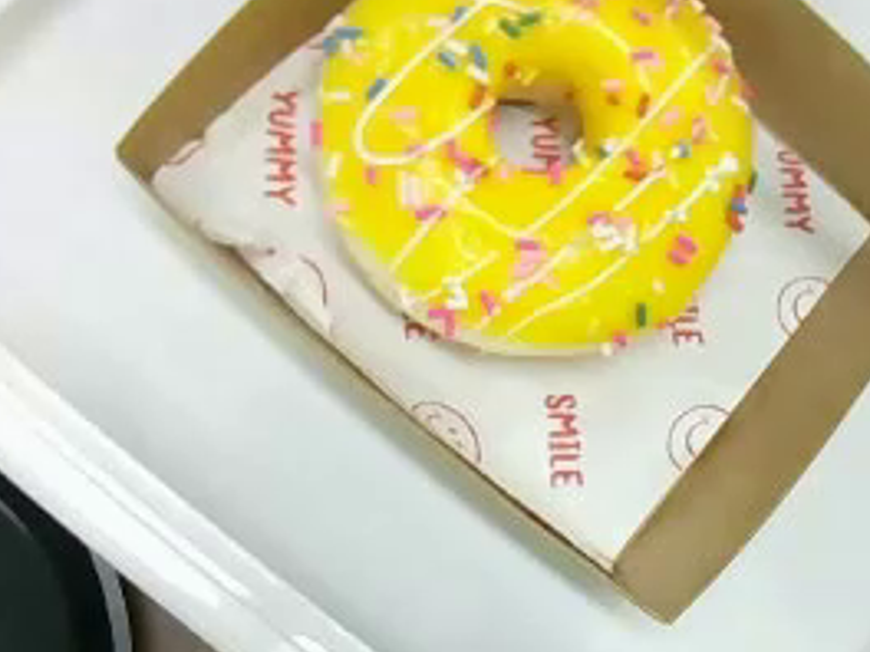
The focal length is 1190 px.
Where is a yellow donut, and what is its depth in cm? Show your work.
Position in the image: (575, 255)
Opposite edges: (324, 138), (749, 138)
Apparent span = 749 - 324 = 425 px
True span ~ 8.7 cm
Depth = focal length * true span / apparent span = 1190 * 8.7 / 425 = 24.4 cm
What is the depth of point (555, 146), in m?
0.242
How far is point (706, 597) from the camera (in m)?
0.261
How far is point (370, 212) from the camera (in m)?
0.227
